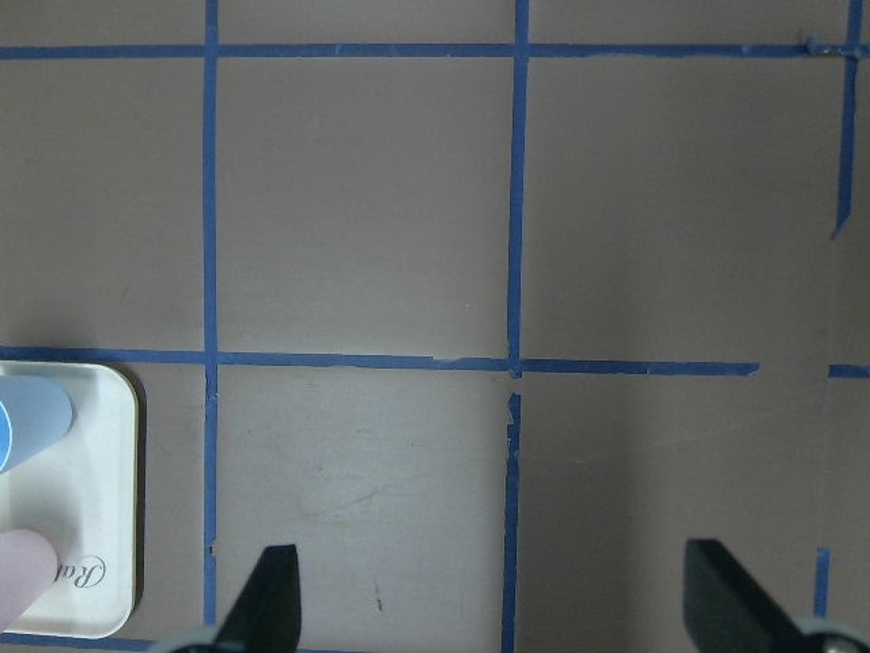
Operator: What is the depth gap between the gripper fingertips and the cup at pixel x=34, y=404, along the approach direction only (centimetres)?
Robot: about 29.7 cm
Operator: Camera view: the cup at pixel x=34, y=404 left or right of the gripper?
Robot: left
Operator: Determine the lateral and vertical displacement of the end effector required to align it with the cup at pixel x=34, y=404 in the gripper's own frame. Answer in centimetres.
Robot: left: 30.8 cm; down: 2.9 cm
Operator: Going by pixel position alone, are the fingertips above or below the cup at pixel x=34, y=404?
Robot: below
